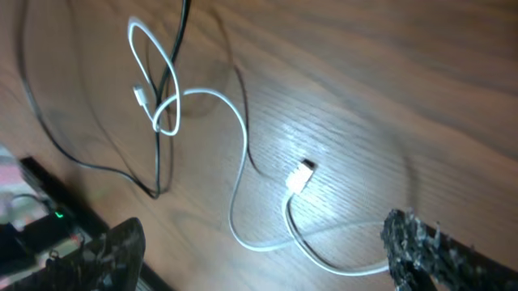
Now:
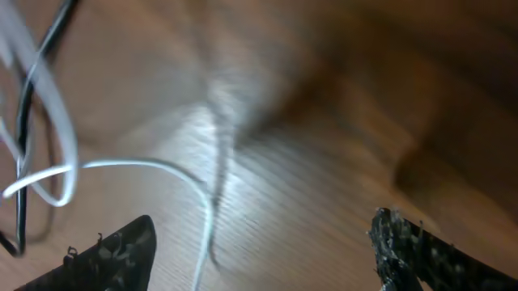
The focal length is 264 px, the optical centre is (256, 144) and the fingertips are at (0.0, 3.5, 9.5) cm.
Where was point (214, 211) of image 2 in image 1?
[246, 128]
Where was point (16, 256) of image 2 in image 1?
[154, 199]
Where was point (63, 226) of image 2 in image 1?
[178, 178]
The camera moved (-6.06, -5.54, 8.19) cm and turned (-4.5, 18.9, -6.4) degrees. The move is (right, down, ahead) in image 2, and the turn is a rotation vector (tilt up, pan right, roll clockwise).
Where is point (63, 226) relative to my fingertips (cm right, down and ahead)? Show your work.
Match in image 1: (178, 178)
Lens distortion: small
With the camera's turn undone = (178, 178) rotated by (4.5, -18.9, 6.4) degrees = (67, 145)
Parallax in y = 145 - 226 = -81 px
Pixels from centre = 145 - 144 = 1 px
Depth = (focal length * move down - pixels from centre * move ahead) / parallax = (264 * (-5.54) - 1 * 8.19) / (-81) = (-1462.56 - 8.19) / (-81) = -1470.75 / (-81) = 18.2 cm
Right of the camera: about -13.5 cm
Down from the camera: about 5.7 cm
Offset = (right, down, depth) - fingertips = (-13.5, 5.7, 18.2) - (0.0, 3.5, 9.5) = (-13.5, 2.2, 8.7) cm
Between the fingers? no
